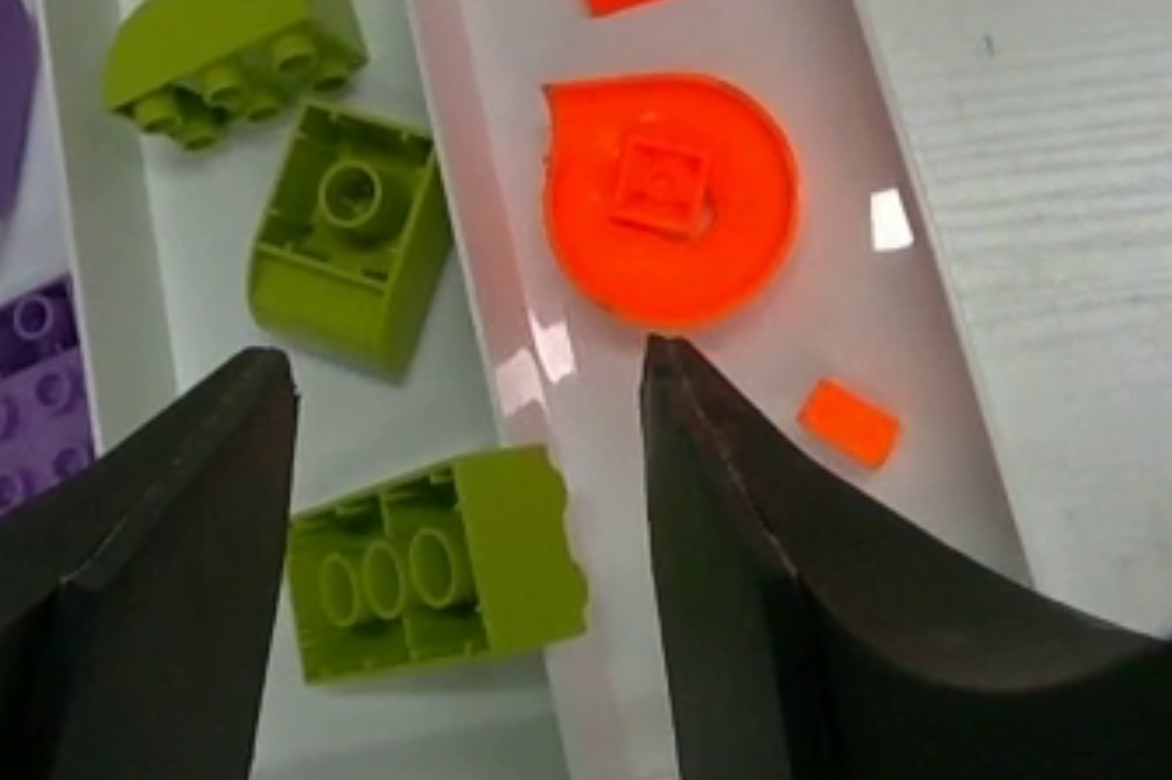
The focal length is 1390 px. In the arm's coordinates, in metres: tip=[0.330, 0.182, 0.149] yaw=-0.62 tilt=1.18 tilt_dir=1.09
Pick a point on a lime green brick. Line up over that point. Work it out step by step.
Lime green brick: at (442, 568)
Going straight down, the gripper lands at: (698, 467)
Gap right in the image: about -0.037 m
Gap up in the image: about -0.019 m
Image right, in the arm's axes = (cos(yaw), sin(yaw)) = (cos(-0.62), sin(-0.62)) = (0.814, -0.581)
Image up, in the arm's axes = (-sin(yaw), cos(yaw)) = (0.581, 0.814)
Move = gap right * image right + gap up * image up = -0.037 * (0.814, -0.581) + (-0.019) * (0.581, 0.814) = (-0.041, 0.006) m
Target = tip + move = (0.330, 0.182) + (-0.041, 0.006) = (0.289, 0.188) m
Length of the move = sqrt((-0.041)^2 + 0.006^2) = 0.041 m
Lined up before the move (within 0.02 m)? 0.041 >= 0.02, so no
